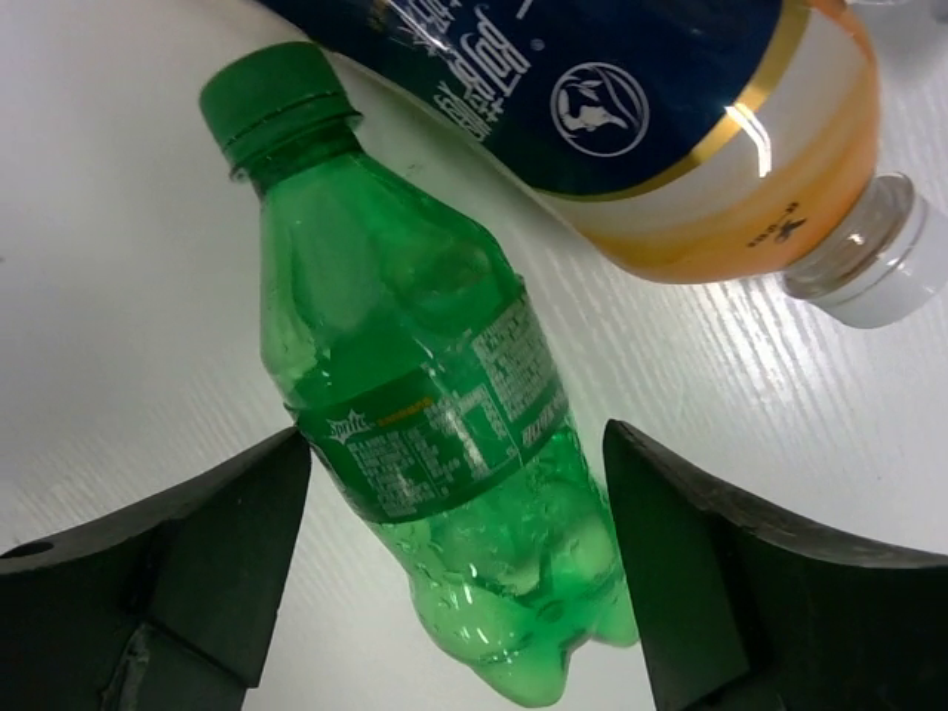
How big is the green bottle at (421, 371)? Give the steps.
Physical size: about 15.2 cm
Edge pixels: (230, 66), (588, 637)
Size in the image = sqrt((588 - 230)^2 + (637 - 66)^2) = 674 px
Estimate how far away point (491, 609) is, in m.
0.130
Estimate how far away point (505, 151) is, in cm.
11.2
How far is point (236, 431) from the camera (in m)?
0.184
